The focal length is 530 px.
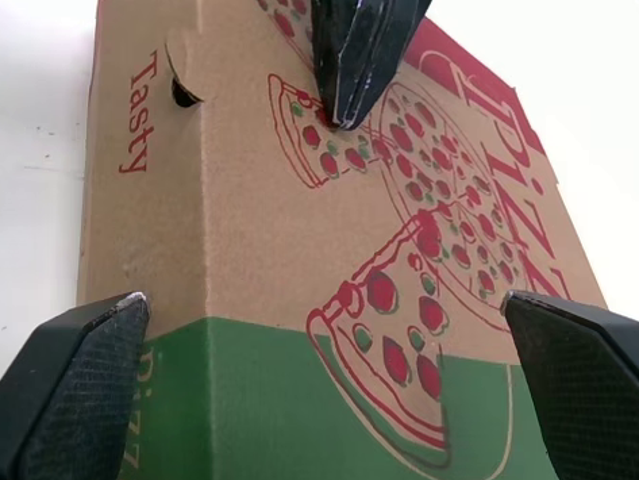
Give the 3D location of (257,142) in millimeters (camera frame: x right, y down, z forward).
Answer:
(-15, -22, 123)

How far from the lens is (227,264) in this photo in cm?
10.1

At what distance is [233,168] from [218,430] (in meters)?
0.055

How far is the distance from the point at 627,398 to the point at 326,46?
11.2 centimetres

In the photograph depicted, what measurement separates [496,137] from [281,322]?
0.581 feet

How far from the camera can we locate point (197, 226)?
101 millimetres

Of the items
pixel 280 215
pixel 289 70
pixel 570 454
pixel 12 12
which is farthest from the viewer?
pixel 12 12

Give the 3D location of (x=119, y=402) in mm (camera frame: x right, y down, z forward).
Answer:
(-34, 27, 87)

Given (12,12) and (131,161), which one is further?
(12,12)

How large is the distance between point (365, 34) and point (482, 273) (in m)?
0.084

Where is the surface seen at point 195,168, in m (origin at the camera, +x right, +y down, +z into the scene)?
(-0.025, -0.015, 0.108)

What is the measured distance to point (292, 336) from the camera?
0.105m

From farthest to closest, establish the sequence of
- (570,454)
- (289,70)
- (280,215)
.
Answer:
(289,70)
(280,215)
(570,454)

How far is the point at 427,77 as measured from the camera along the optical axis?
0.218 meters

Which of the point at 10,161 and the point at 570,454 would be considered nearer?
the point at 570,454

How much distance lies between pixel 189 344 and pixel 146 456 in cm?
2.1

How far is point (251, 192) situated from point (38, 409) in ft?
0.214

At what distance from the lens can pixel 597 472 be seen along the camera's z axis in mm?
75

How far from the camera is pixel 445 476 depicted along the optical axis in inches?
4.66

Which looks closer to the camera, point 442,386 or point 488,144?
point 442,386

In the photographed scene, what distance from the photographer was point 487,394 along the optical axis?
0.145 meters

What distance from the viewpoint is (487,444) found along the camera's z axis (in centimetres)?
13.5

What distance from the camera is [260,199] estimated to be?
11.5 cm
